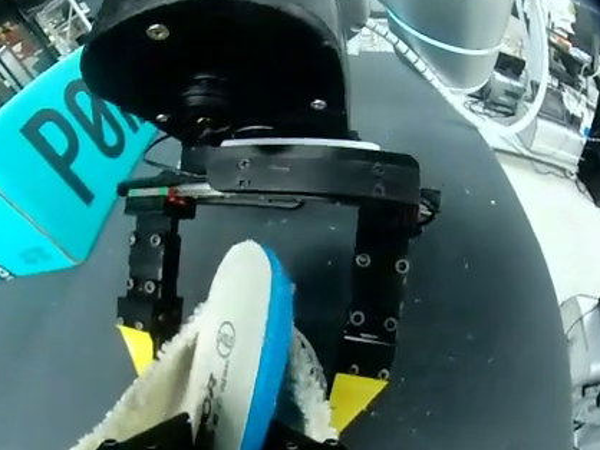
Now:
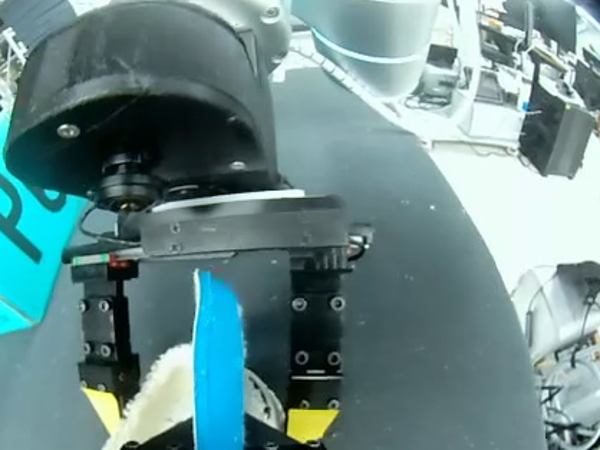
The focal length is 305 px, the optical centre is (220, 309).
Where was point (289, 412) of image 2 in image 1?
[335, 376]
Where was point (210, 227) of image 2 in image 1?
[282, 166]
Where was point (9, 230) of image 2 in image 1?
[63, 169]
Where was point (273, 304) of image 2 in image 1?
[328, 268]
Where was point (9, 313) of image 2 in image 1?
[53, 251]
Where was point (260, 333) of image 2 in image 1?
[312, 295]
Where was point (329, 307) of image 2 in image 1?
[393, 268]
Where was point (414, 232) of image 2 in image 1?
[474, 222]
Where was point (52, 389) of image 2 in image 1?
[86, 329]
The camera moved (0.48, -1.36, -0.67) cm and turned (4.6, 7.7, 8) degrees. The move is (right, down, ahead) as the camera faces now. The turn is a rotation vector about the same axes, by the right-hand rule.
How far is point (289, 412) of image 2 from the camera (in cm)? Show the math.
In image 1: (335, 376)
Lens distortion: too large to triangulate
Estimated depth: about 10.8 cm
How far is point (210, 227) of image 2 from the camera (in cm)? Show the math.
In image 1: (282, 166)
Lens distortion: too large to triangulate
Estimated depth: about 9.9 cm
